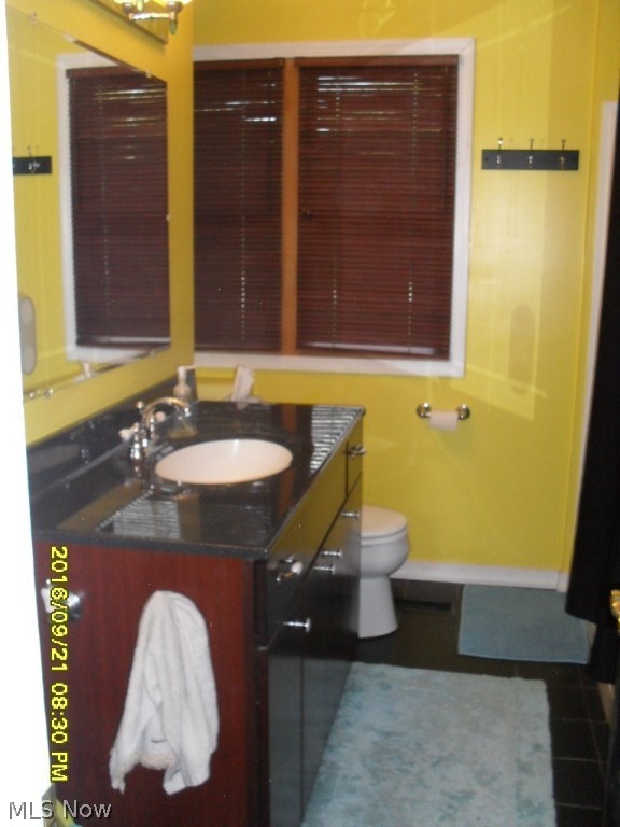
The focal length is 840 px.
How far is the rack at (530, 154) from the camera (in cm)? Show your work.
Edges: (481, 156), (579, 156)
Real size: about 36.3 cm
Size in pixels = 579 - 481 = 98 px
Depth = focal length * real size / size in pixels = 840 * 36.3 / 98 = 311.1 cm
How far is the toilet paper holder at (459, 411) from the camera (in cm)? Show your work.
Edges: (415, 410), (470, 412)
Real size: about 21.7 cm
Size in pixels = sqrt((470 - 415)^2 + (412 - 410)^2) = 55 px
Depth = focal length * real size / size in pixels = 840 * 21.7 / 55 = 331.4 cm
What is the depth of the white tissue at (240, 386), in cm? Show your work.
Edges: (245, 366), (239, 402)
Real size: about 13.2 cm
Size in pixels = sqrt((245 - 239)^2 + (402 - 366)^2) = 36 px
Depth = focal length * real size / size in pixels = 840 * 13.2 / 36 = 308.0 cm
